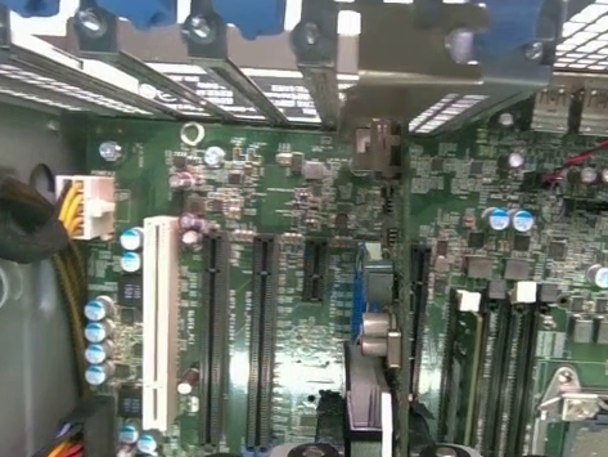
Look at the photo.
Along the viewing direction, how far away is the green motherboard at [284, 198]? Roughly is fine.
208 millimeters
Camera distance of the gpu at [369, 380]? Roughly is fine.
135 millimeters
please estimate depth for point [316, 380]
Roughly is fine.
212 millimeters
Can you tell if point [594, 421] is closer to the camera than point [498, 39]? Write 1 for yes and 0 for no.
0
What depth would a depth sensor at the camera report for point [180, 186]? Roughly is fine.
206 millimeters
Does point [306, 359] appear closer to the camera than point [138, 0] in this picture? Write 1 for yes and 0 for no.
0
Tell me how far into the scene point [89, 332] sits, measured from the camera. Roughly is fine.
211 millimeters
